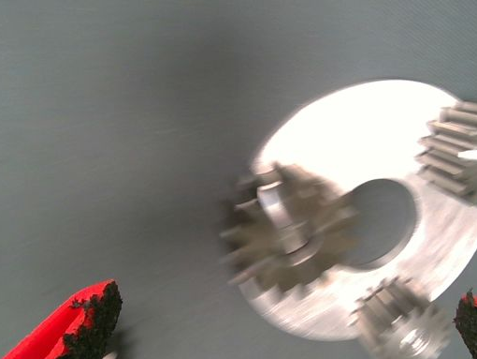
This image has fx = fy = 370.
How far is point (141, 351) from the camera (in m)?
0.18
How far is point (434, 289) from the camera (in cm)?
20.5
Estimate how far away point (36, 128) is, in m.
0.13
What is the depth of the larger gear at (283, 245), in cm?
15.2
